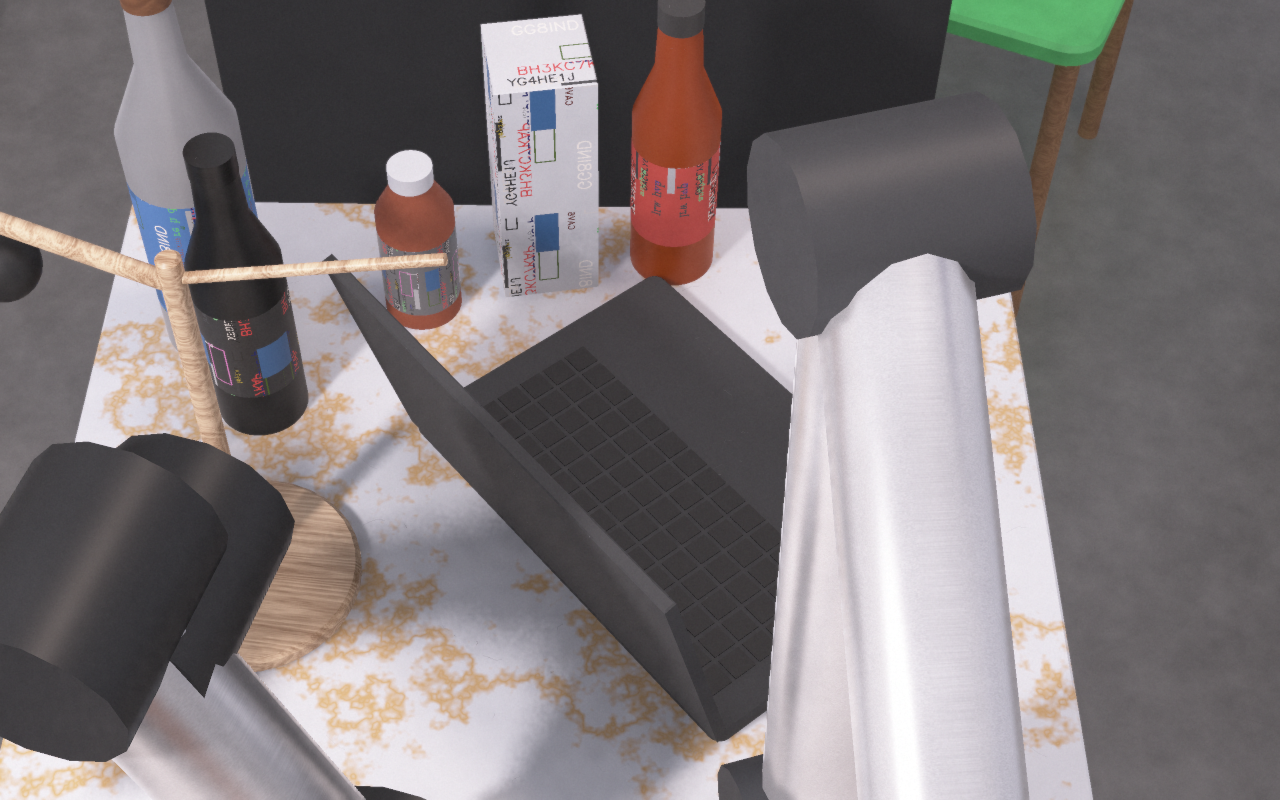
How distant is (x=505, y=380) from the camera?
1.28m

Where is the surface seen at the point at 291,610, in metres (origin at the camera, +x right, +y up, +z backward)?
(-0.213, -0.129, -1.160)

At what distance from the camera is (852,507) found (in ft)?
2.07

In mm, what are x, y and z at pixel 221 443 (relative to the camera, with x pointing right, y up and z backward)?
(-237, -25, -1075)

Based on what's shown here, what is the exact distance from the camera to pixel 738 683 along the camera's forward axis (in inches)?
44.67

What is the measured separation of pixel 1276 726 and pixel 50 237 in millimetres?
1588

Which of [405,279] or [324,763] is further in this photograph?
[405,279]

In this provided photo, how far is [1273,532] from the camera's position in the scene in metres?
2.27

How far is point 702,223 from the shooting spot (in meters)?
1.31

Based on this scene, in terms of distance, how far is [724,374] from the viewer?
1286 millimetres

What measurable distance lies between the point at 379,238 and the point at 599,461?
21.3cm

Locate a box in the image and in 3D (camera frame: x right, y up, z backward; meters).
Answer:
(543, 153), at (-0.063, 0.161, -1.242)

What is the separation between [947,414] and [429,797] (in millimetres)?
568

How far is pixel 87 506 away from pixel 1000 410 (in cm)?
70.9

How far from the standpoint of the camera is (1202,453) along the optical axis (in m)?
2.35

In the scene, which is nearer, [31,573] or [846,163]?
[846,163]

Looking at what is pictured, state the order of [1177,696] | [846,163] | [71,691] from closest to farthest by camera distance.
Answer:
[846,163]
[71,691]
[1177,696]

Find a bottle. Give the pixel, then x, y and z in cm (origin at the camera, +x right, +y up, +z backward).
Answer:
(418,230), at (-14.6, 11.2, -125.1)

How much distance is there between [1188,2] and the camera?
9.501 ft
